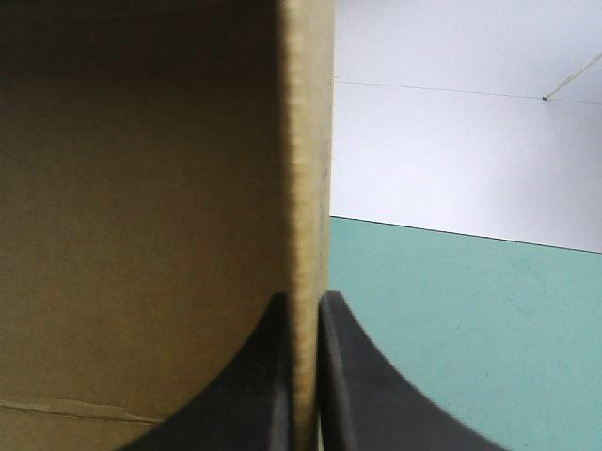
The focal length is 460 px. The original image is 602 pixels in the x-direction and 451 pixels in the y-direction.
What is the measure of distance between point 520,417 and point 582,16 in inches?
38.92

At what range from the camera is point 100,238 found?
18.3cm

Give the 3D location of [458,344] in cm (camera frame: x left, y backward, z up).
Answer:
(-17.2, -50.8, -15.3)

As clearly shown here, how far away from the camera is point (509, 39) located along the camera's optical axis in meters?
1.064

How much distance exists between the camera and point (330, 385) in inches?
3.11

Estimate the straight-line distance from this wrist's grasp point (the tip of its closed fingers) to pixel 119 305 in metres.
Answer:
0.099

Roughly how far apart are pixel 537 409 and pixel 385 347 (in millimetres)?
155

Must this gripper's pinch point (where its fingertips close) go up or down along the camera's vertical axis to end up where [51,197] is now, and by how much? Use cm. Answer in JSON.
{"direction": "up", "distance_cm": 3.4}

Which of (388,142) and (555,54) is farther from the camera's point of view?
(555,54)

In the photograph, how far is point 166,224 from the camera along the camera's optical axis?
17.9 centimetres

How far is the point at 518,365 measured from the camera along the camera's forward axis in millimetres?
493

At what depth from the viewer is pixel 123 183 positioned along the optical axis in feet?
0.584

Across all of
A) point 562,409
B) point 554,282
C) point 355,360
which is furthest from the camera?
point 554,282

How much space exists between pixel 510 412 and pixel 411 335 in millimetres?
116

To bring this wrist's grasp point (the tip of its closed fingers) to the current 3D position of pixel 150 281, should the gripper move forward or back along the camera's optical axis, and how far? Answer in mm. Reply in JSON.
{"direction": "forward", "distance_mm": 62}

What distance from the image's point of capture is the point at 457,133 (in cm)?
79.1

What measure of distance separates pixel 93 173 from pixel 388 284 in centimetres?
44.1

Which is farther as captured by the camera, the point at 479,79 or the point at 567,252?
the point at 479,79

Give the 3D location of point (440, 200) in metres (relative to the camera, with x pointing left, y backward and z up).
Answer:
(-0.203, -0.670, 0.004)

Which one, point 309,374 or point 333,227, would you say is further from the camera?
point 333,227

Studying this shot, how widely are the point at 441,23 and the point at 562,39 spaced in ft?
0.879

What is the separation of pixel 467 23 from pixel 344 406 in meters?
1.172

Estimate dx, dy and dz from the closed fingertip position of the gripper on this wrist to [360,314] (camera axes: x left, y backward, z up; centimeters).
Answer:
(-6.8, -41.1, -9.5)

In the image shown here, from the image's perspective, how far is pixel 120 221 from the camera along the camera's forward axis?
0.181m

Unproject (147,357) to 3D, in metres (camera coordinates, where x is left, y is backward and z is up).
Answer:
(0.063, -0.192, -0.063)

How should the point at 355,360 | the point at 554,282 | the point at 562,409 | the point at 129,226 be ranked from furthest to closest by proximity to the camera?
the point at 554,282 → the point at 562,409 → the point at 129,226 → the point at 355,360

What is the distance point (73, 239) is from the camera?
185mm
